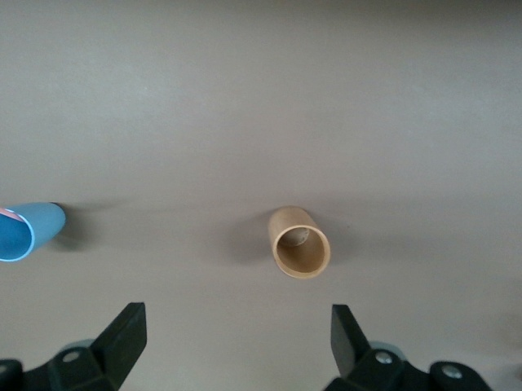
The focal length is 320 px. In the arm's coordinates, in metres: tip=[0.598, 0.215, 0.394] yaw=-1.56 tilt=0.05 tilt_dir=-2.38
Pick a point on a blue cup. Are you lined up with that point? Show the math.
Blue cup: pixel (42, 219)
Spot straight below the gripper: (247, 197)
Offset right in the picture ≈ -0.309 m
Offset up in the picture ≈ -0.020 m
Picture right, in the arm's axes = (cos(yaw), sin(yaw)) = (cos(-1.56), sin(-1.56)) = (0.011, -1.000)
Picture up, in the arm's axes = (-sin(yaw), cos(yaw)) = (1.000, 0.011)
Move = offset right · picture right + offset up · picture up = -0.309 · (0.011, -1.000) + (-0.020) · (1.000, 0.011) = (-0.023, 0.309) m
New position = tip + move = (0.598, 0.215) + (-0.023, 0.309) = (0.575, 0.524) m
Distance to move = √((-0.023)² + 0.309²) = 0.310 m
Lined up (within 0.02 m)? 0.310 ≥ 0.02, so no
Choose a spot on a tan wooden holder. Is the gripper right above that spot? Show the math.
Tan wooden holder: pixel (299, 244)
Spot straight below the gripper: (247, 197)
Offset right in the picture ≈ 0.091 m
Offset up in the picture ≈ -0.083 m
Picture right, in the arm's axes = (cos(yaw), sin(yaw)) = (cos(-1.56), sin(-1.56)) = (0.011, -1.000)
Picture up, in the arm's axes = (-sin(yaw), cos(yaw)) = (1.000, 0.011)
Move = offset right · picture right + offset up · picture up = 0.091 · (0.011, -1.000) + (-0.083) · (1.000, 0.011) = (-0.082, -0.092) m
New position = tip + move = (0.598, 0.215) + (-0.082, -0.092) = (0.516, 0.123) m
Distance to move = √((-0.082)² + (-0.092)²) = 0.123 m
Lined up (within 0.02 m)? 0.123 ≥ 0.02, so no
